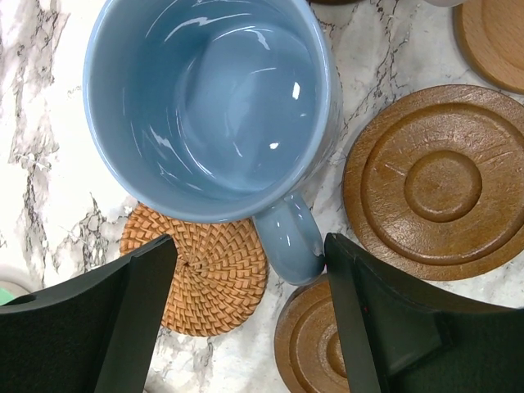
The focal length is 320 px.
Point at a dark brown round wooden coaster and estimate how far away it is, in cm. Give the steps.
Position in the image: (434, 173)
Endpoints: (433, 88), (433, 279)
Apparent size = 279 - 88 = 191 px
True size ≈ 10.7 cm
Depth = focal length × true size / apparent size = 320 × 10.7 / 191 = 17.9 cm
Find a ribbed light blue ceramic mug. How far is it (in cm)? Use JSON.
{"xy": [214, 96], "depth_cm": 18.8}
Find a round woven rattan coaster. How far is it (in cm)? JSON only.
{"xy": [221, 272], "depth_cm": 21.6}
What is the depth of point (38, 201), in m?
0.239
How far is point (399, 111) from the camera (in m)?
0.174
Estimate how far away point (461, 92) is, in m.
0.166
